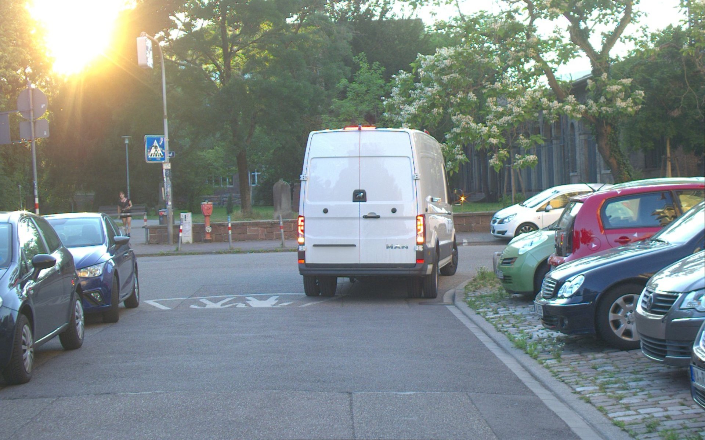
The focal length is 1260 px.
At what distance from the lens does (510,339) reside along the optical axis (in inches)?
557

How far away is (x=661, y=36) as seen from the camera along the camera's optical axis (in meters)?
40.4

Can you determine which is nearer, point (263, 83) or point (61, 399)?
point (61, 399)

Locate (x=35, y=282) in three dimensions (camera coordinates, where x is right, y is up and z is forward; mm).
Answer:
(-2757, -586, 11031)

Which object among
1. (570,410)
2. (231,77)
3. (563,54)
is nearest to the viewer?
(570,410)

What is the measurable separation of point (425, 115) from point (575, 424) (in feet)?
89.8

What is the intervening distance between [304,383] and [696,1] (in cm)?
3023

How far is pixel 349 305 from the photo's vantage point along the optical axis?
18.7 metres

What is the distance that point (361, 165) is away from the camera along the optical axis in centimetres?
1823

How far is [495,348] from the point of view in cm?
1347

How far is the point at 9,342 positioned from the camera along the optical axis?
10.1 meters

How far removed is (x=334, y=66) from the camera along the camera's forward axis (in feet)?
197

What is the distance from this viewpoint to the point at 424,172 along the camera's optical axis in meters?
18.1

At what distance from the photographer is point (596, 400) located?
1001 centimetres

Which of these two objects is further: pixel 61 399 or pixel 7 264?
pixel 7 264

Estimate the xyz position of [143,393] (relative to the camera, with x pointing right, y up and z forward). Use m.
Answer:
(-1.65, -1.41, 10.01)

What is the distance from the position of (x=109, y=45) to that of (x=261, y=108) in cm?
757

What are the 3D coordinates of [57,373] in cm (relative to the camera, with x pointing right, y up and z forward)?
(-270, -144, 1161)

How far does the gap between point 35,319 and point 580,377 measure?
15.8ft

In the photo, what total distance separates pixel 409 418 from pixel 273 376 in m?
2.27

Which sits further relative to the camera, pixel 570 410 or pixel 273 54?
pixel 273 54

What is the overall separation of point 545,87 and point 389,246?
2250cm

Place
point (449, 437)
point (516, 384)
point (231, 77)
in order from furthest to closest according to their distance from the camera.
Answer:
point (231, 77), point (516, 384), point (449, 437)
